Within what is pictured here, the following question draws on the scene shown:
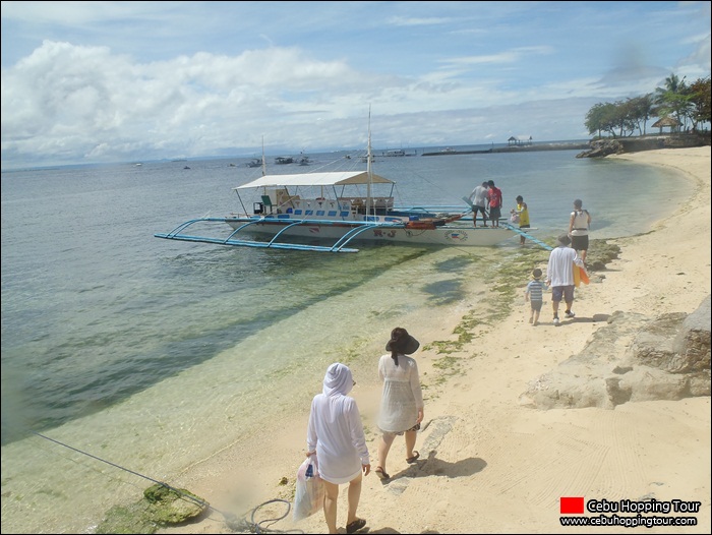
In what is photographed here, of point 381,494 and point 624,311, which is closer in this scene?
point 381,494

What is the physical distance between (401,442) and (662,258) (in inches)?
402

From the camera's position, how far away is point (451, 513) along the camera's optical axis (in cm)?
416

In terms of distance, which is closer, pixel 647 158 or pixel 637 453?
pixel 637 453

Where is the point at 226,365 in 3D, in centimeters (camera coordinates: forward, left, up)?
(1032, 283, -214)

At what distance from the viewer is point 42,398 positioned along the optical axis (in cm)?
948

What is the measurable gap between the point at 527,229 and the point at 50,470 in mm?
17751

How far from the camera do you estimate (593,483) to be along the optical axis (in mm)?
4109

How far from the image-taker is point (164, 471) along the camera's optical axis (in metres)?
6.72

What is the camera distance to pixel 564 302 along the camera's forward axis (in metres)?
10.4

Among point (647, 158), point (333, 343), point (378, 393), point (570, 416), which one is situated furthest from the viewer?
point (647, 158)

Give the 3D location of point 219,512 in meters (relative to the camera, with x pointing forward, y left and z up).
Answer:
(5.50, 1.59, -2.84)

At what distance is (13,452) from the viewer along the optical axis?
730 centimetres

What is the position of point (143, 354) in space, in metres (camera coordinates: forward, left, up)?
(11.39, 5.11, -2.09)

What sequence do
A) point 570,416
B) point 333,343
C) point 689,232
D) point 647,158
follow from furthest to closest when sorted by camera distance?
point 647,158 → point 689,232 → point 333,343 → point 570,416

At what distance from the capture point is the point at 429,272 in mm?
17016

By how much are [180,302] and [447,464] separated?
12.7 m

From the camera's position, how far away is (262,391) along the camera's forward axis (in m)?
8.88

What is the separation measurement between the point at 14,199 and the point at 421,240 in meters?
56.1

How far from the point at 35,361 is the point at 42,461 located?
5157 mm

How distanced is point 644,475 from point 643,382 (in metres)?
1.40

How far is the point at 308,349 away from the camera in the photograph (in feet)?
35.3

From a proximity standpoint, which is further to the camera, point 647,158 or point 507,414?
point 647,158
